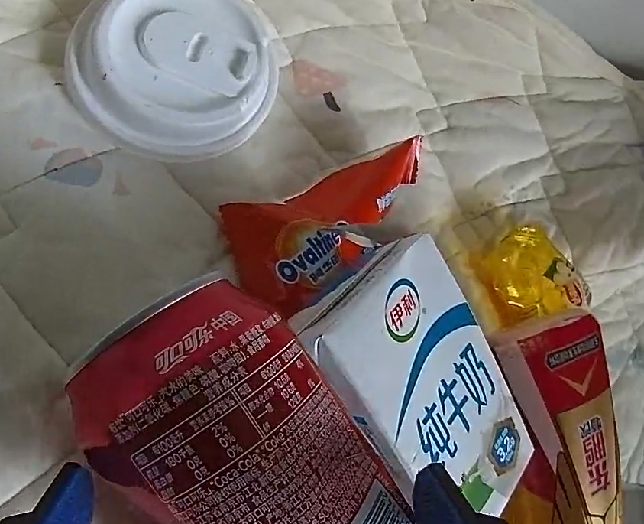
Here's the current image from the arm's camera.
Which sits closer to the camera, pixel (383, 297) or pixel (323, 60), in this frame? pixel (383, 297)
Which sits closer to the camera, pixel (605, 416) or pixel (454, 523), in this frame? pixel (454, 523)
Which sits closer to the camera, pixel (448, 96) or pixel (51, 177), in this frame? pixel (51, 177)
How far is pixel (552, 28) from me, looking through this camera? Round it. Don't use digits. twenty-four centimetres
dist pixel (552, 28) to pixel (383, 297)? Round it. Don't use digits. twenty-two centimetres
